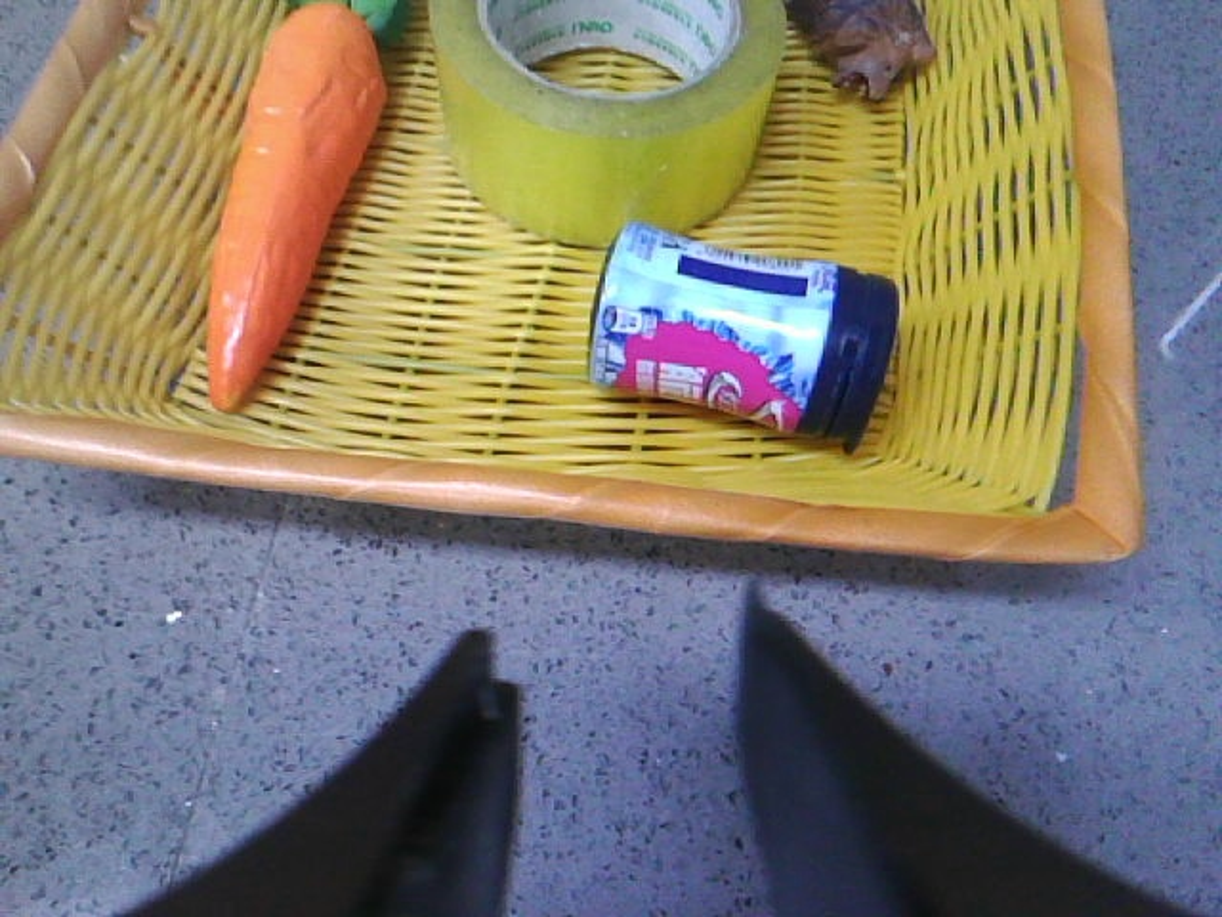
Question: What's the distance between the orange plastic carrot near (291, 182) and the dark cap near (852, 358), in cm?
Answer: 17.5 centimetres

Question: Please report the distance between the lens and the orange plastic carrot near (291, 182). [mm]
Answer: 287 millimetres

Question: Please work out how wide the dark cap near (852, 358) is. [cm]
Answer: 1.7 centimetres

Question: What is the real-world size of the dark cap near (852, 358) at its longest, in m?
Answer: 0.044 metres

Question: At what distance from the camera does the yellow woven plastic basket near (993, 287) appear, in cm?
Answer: 26.9 centimetres

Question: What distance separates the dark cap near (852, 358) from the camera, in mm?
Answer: 243 millimetres

